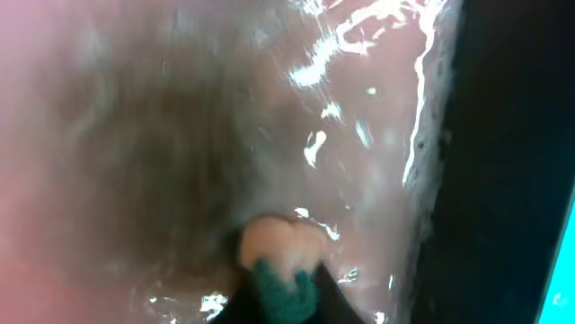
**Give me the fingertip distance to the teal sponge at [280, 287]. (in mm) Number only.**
26

